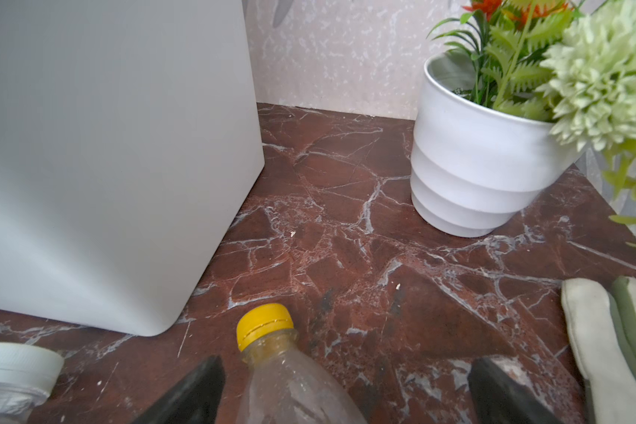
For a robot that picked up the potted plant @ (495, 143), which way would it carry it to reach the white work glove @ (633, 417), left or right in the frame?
right
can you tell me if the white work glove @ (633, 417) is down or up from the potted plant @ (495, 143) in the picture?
down
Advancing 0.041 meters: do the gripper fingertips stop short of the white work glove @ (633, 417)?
no
